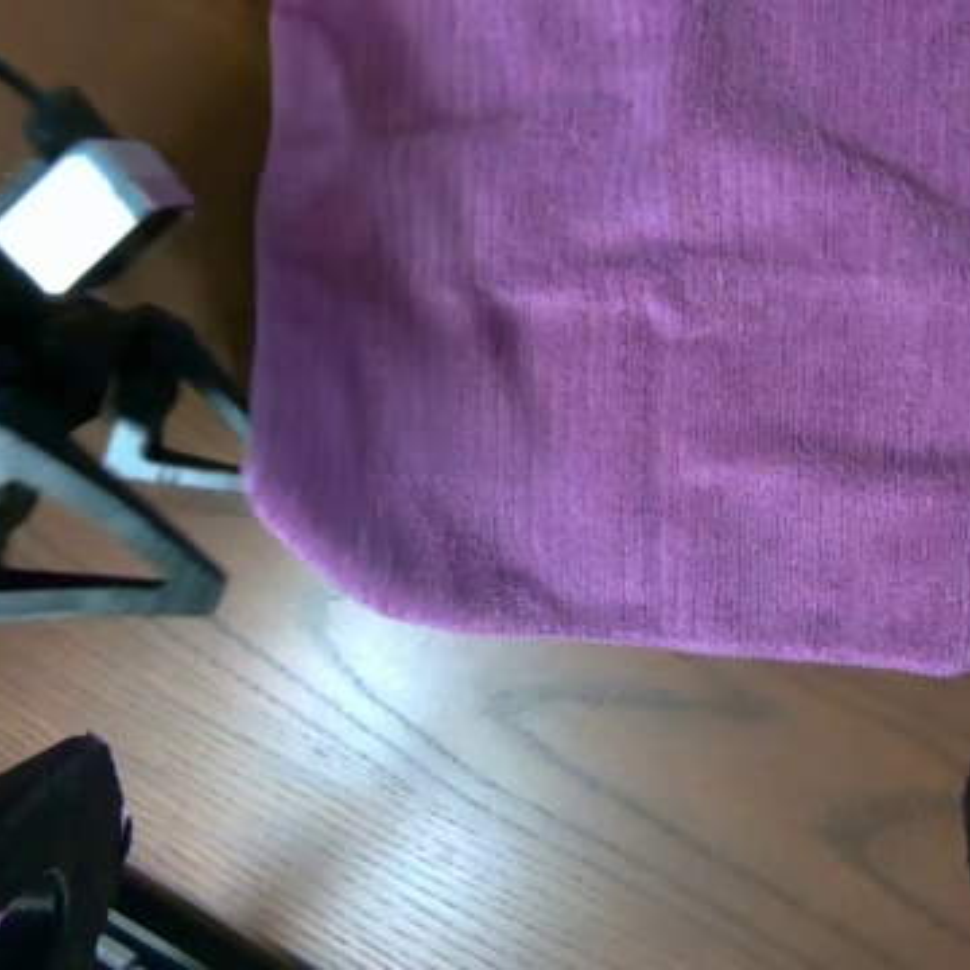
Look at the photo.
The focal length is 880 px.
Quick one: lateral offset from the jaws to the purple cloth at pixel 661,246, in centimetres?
4.9 right
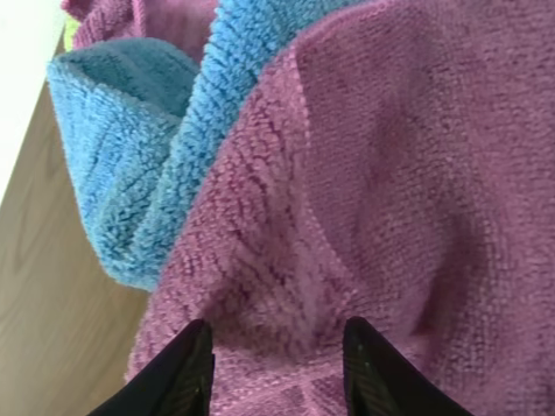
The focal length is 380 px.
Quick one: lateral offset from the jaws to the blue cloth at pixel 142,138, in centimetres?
4.2 left
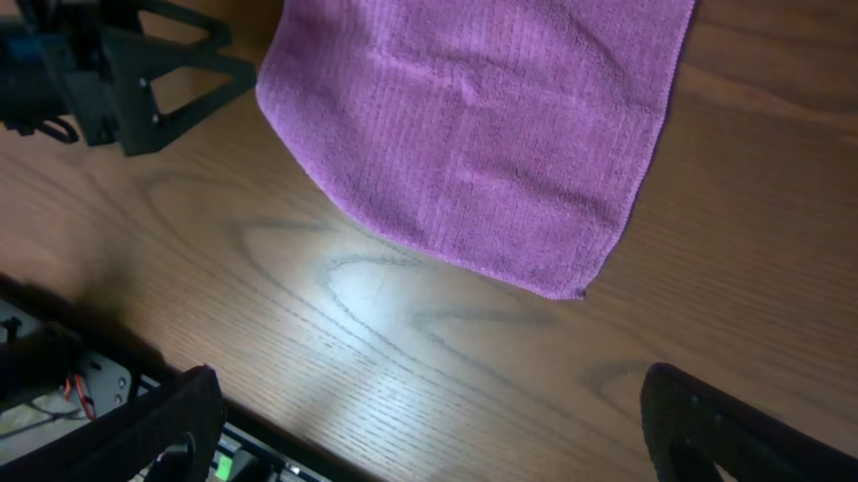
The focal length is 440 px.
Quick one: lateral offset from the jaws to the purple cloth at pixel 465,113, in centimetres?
2.9 right
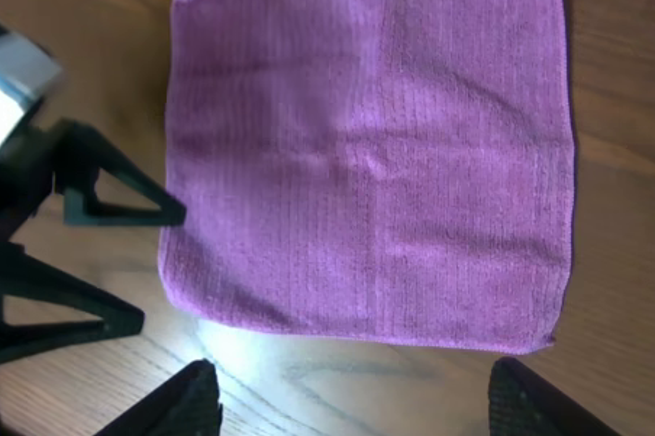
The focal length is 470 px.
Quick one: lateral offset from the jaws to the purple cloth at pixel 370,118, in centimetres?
1.5 right
